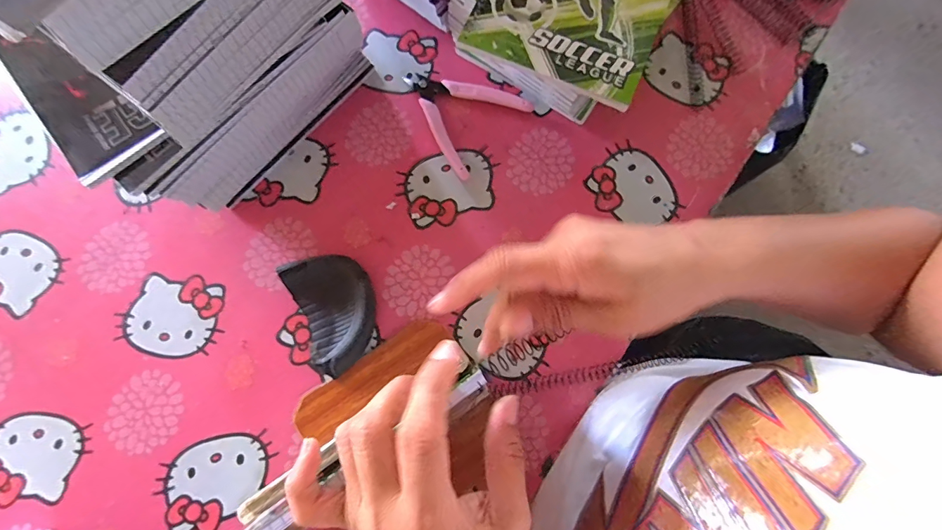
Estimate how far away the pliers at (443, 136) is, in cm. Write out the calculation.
Edge pixels: (403, 77), (533, 110)
Real size parallel to the image plane ≈ 13.1 cm
Size in the image = sqrt((533 - 403)^2 + (110 - 77)^2) = 134 px
Focal length ≈ 410 px
Distance = focal length * real size / size in the image = 410 * 13.1 / 134 = 40.1 cm
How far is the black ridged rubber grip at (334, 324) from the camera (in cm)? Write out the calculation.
Edge pixels: (295, 261), (336, 378)
Real size parallel to the image plane ≈ 10.7 cm
Size in the image = sqrt((336 - 295)^2 + (378 - 261)^2) = 124 px
Distance = focal length * real size / size in the image = 410 * 10.7 / 124 = 35.4 cm
